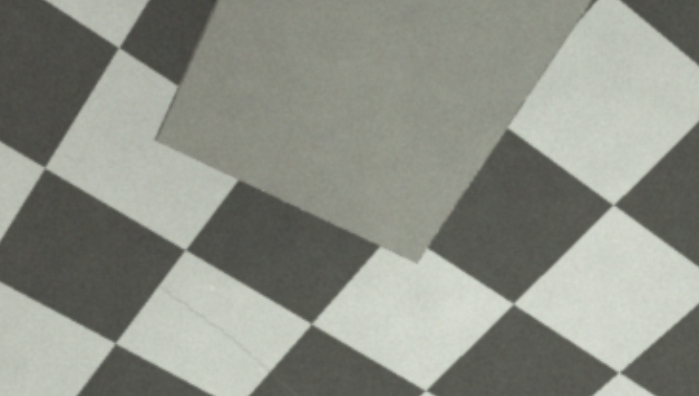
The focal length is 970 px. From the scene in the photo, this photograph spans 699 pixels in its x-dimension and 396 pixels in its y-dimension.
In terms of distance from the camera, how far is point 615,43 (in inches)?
7.76

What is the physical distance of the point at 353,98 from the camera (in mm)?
147

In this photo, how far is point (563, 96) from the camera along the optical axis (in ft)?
0.669

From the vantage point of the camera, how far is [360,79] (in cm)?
14.5
